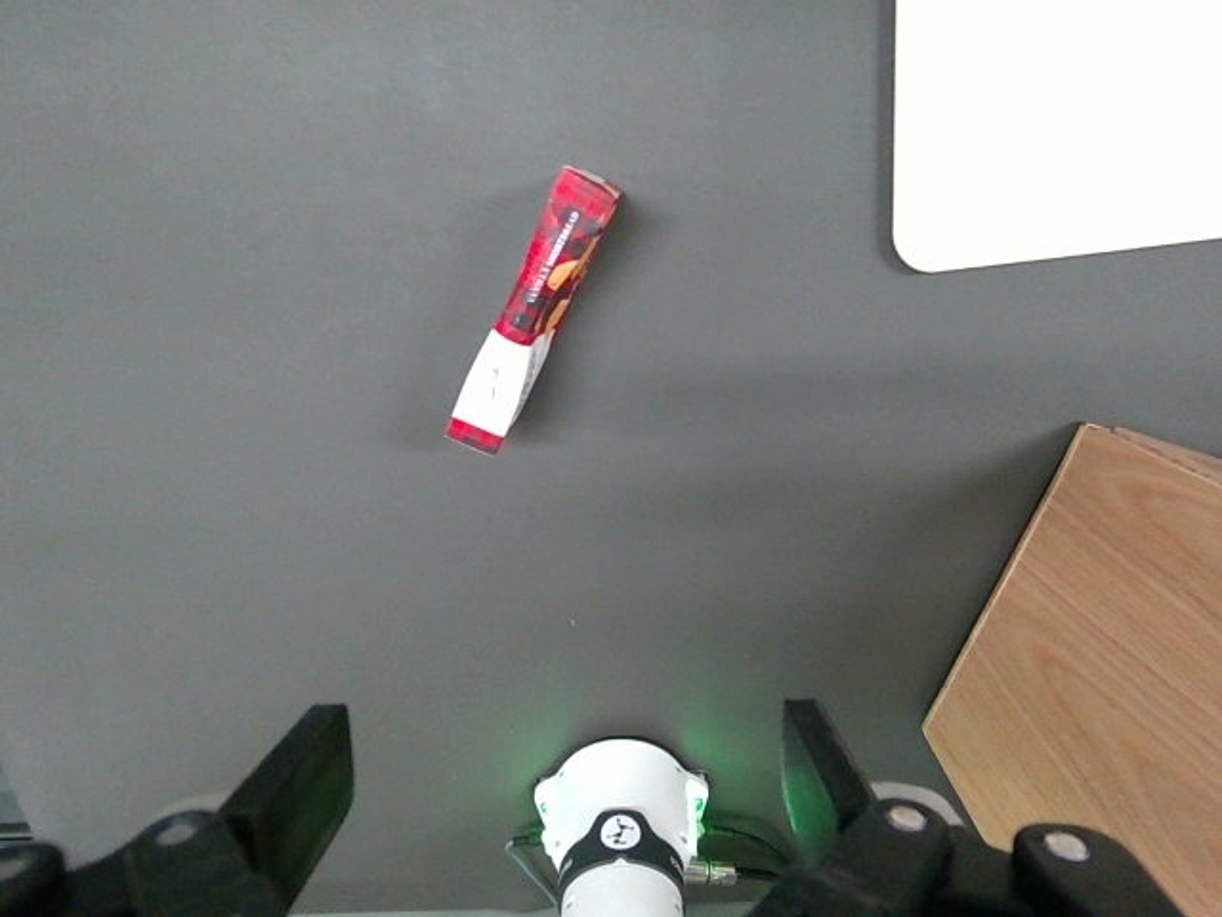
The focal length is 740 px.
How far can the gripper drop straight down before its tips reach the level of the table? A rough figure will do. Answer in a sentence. The tool tip's height over the table is 488 mm.
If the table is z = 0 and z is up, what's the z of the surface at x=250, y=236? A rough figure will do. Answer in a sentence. Relative to the table, the height of the surface at x=250, y=236 is 0 mm.
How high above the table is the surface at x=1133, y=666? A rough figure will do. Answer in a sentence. Measured up from the table, the surface at x=1133, y=666 is at 174 mm.
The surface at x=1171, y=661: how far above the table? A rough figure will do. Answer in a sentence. Relative to the table, the height of the surface at x=1171, y=661 is 197 mm.
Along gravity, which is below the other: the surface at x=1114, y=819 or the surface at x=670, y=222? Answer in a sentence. The one that's lower is the surface at x=670, y=222.
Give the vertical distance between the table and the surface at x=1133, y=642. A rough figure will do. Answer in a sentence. Relative to the table, the height of the surface at x=1133, y=642 is 164 mm.
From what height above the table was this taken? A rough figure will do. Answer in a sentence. The camera is 621 mm above the table.
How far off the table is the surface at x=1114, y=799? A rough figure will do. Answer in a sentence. Relative to the table, the height of the surface at x=1114, y=799 is 216 mm.
